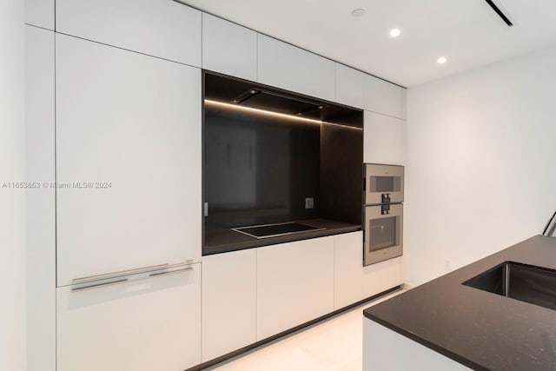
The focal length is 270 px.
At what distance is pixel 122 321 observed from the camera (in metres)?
1.49

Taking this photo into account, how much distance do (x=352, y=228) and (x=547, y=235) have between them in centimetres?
159

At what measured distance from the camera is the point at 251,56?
1.95 meters

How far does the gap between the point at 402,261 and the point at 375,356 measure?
2684 millimetres

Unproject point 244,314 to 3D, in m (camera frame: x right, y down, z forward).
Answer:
(-0.24, 0.94, 1.93)

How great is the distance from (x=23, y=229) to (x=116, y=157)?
51 centimetres

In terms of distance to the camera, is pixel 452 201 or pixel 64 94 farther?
pixel 452 201

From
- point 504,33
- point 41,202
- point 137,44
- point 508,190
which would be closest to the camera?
point 41,202

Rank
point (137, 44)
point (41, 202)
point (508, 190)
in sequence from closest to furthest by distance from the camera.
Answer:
point (41, 202) < point (137, 44) < point (508, 190)

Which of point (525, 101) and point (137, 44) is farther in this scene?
point (525, 101)

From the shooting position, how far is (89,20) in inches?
54.4

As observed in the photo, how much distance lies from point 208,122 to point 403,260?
2713 millimetres

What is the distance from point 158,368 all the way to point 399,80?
3373 mm

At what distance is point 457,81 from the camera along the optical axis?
9.16 ft

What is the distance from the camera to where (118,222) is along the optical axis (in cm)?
147

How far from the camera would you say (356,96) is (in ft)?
8.81

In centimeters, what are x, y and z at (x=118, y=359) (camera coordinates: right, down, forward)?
(-88, 96, 148)

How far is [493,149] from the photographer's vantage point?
257 cm

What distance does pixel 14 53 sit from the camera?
3.36 ft

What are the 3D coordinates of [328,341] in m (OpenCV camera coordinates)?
(0.41, 1.26, 2.15)

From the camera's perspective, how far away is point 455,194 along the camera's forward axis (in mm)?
2818

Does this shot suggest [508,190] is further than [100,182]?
Yes

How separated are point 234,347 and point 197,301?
0.47 meters
